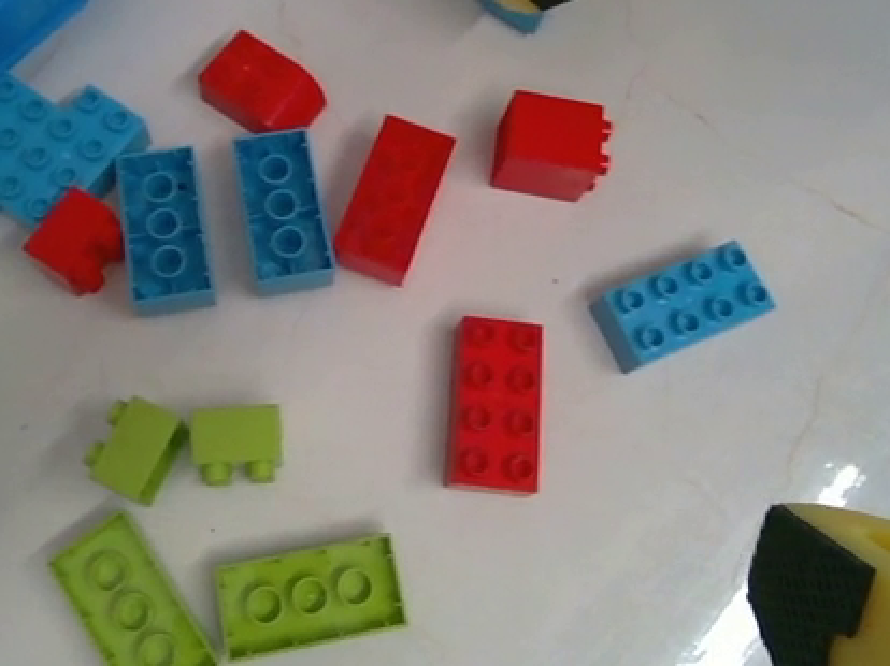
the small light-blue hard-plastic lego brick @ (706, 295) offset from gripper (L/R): right by 15 centimeters
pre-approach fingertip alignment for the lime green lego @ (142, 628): left by 7 centimeters and down by 17 centimeters
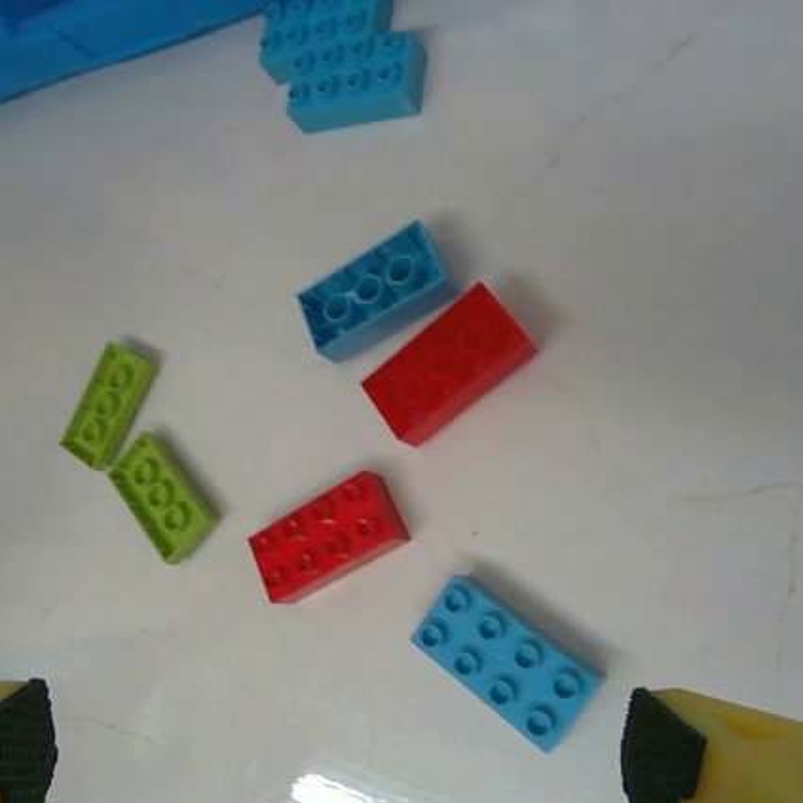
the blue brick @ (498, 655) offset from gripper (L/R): right by 6 centimeters
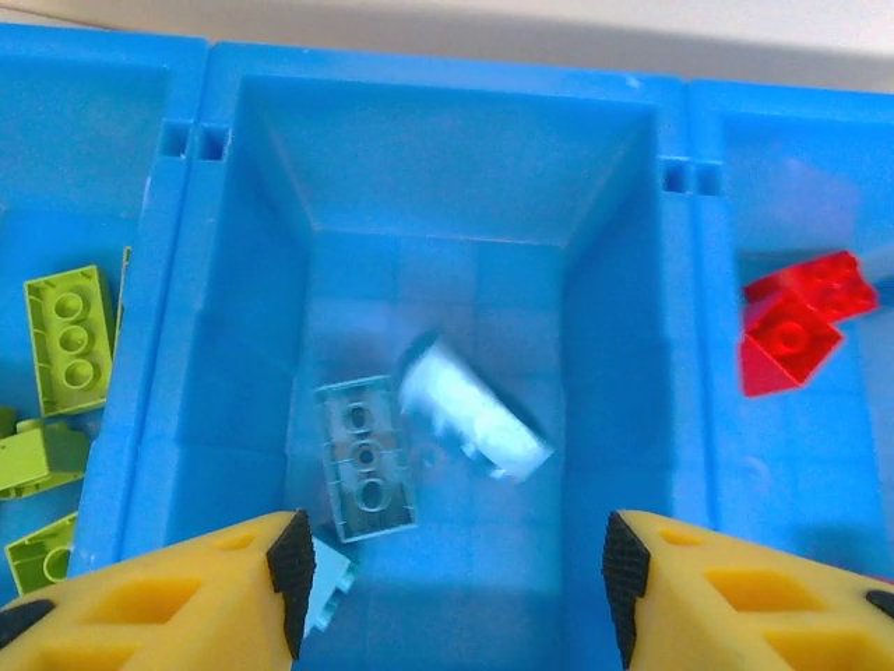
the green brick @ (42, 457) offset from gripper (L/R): left by 16 centimeters
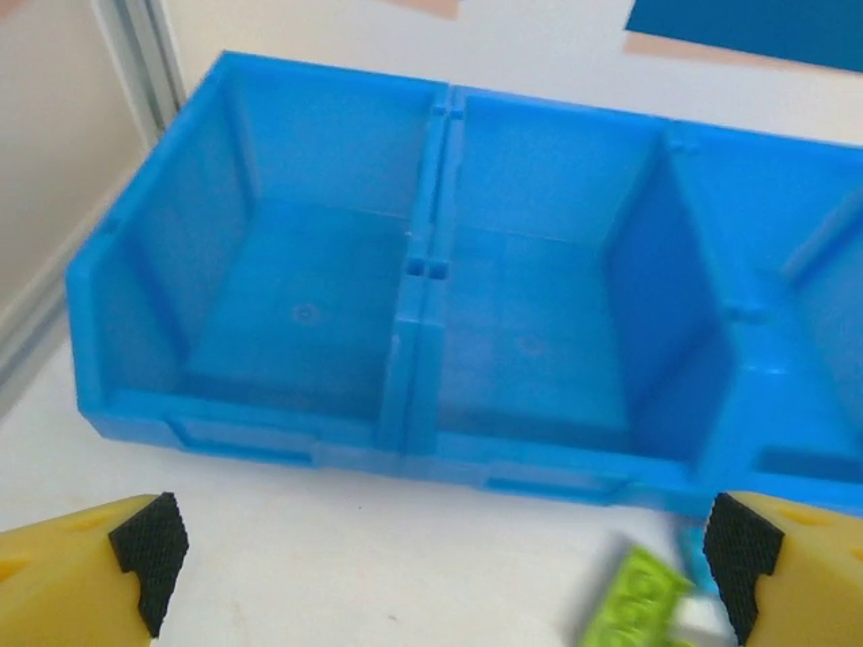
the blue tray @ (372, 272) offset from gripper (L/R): left by 5 centimeters
